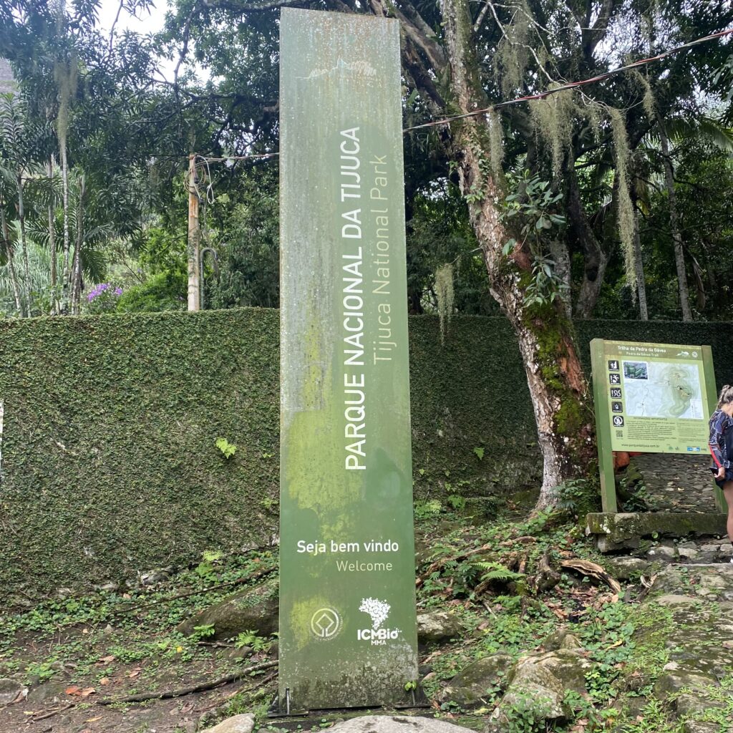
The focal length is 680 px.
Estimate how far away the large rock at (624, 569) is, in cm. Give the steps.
Edge pixels: (605, 568), (649, 564)
True size ≈ 35.5 cm
Size in the image = √((649 − 605)² + (568 − 564)²) = 44 px
Depth = focal length × true size / size in the image = 680 × 35.5 / 44 = 548.6 cm
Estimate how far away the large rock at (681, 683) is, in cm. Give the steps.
Edge pixels: (655, 694), (717, 679)
True size ≈ 31.1 cm
Size in the image = √((717 − 655)² + (694 − 679)²) = 64 px
Depth = focal length × true size / size in the image = 680 × 31.1 / 64 = 330.4 cm
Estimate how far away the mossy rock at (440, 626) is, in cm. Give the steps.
Edge pixels: (417, 628), (463, 628)
True size ≈ 34.8 cm
Size in the image = 463 − 417 = 46 px
Depth = focal length × true size / size in the image = 680 × 34.8 / 46 = 514.4 cm
